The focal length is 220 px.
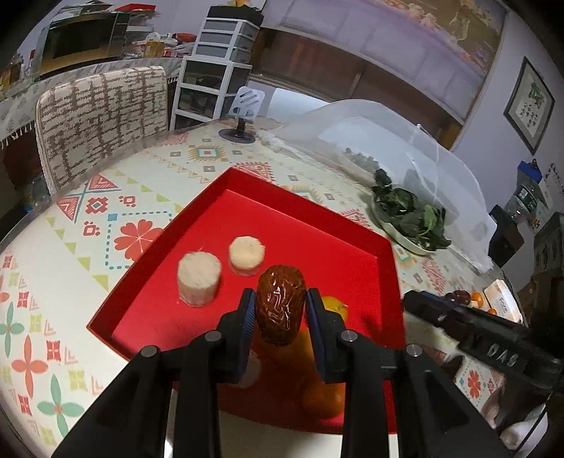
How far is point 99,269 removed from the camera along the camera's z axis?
142 mm

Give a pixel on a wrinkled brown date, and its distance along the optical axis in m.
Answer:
[280,303], 0.105 m

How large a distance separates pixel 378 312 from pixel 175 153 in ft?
1.223

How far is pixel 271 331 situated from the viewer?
10.4 cm

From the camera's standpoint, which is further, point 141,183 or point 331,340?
point 141,183

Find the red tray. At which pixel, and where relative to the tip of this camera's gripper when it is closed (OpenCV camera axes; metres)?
(317,224), offset (0.046, -0.051, 0.146)

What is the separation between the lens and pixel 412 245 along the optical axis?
1.059 feet

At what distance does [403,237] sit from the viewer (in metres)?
0.325

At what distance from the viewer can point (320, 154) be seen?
0.444 m

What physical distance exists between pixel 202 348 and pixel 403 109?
164.8cm

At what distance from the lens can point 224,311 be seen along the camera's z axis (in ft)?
0.539

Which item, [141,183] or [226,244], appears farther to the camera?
[141,183]

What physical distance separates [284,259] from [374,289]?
0.387 ft

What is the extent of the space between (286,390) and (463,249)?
1.828 ft

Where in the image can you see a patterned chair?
[106,123]

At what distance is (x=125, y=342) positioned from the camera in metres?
0.113

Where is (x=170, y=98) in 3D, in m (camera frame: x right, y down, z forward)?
(-0.752, -0.946, 1.104)

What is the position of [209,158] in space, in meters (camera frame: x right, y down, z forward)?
(-0.118, -0.131, 0.326)

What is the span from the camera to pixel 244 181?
0.862 ft

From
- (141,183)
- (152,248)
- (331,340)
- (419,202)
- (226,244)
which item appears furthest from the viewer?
(419,202)
